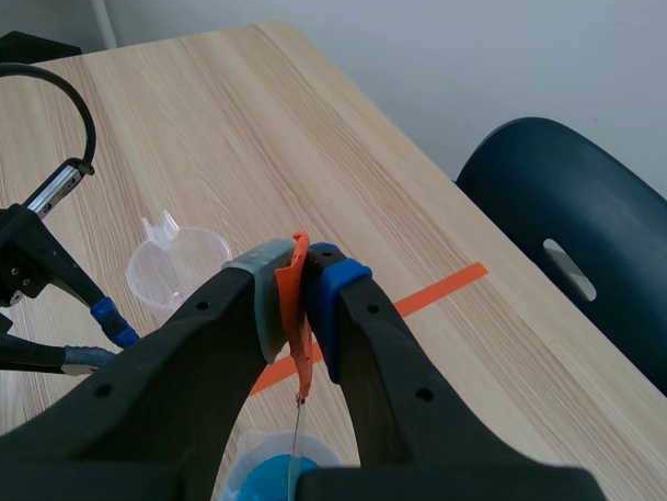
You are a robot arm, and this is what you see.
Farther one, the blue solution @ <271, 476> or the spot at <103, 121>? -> spot at <103, 121>
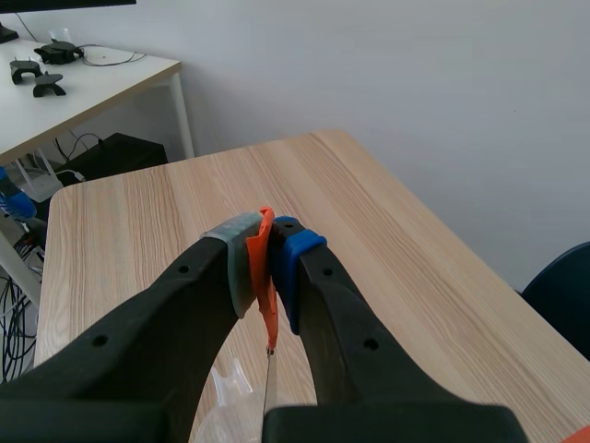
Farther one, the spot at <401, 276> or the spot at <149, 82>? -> spot at <149, 82>
